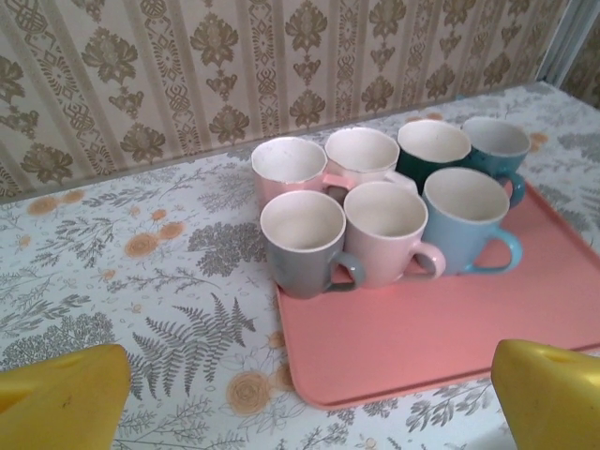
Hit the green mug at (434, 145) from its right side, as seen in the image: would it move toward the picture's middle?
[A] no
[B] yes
[B]

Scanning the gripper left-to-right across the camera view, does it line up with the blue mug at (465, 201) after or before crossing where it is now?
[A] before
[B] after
[B]

